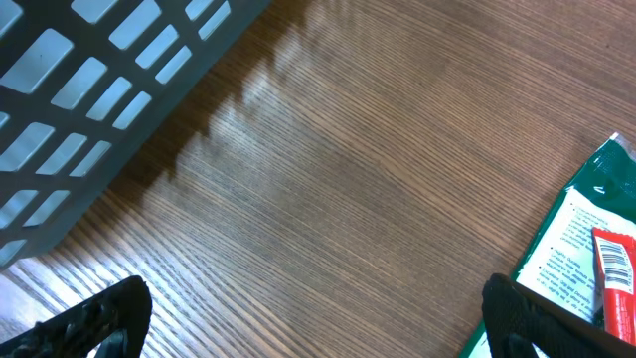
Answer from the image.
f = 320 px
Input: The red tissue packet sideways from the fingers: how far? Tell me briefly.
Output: For the red tissue packet: 187 millimeters to the right.
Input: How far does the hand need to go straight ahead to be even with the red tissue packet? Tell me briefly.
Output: Approx. 93 millimeters.
